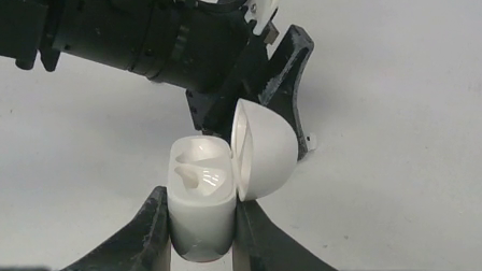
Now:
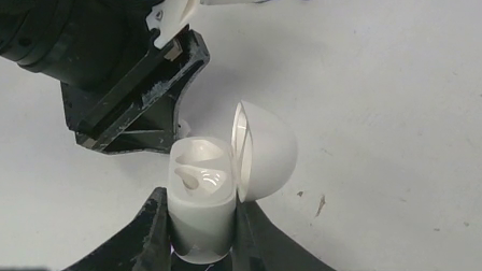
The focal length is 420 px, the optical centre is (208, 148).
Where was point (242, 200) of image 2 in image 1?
on the gripper
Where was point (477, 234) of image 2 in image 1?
[354, 242]
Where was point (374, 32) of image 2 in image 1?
hidden
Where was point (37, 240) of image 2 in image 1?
out of view
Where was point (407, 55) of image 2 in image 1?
hidden
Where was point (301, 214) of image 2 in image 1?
hidden
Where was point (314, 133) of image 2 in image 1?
hidden
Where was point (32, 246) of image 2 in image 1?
out of view
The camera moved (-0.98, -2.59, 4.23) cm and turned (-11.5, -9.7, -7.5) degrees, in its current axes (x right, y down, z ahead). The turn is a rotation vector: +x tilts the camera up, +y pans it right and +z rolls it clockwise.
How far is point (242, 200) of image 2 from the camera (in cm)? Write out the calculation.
Same point in image 1: it moves with the camera, so can't triangulate
Depth: about 12.9 cm
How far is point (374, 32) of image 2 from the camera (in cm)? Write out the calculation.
Same point in image 1: hidden, so can't triangulate
Depth: about 33.2 cm
